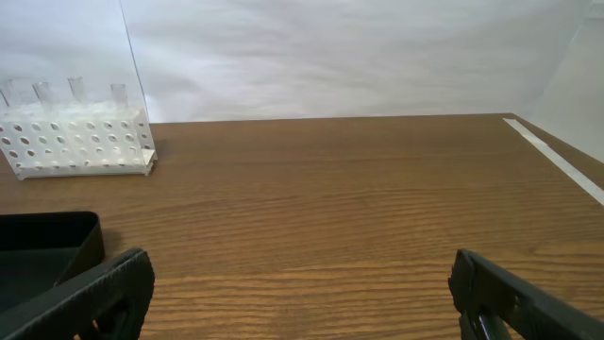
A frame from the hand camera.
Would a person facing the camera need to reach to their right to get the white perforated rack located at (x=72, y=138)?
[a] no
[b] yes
[b] yes
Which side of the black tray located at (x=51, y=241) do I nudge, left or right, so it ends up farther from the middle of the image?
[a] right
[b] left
[a] right
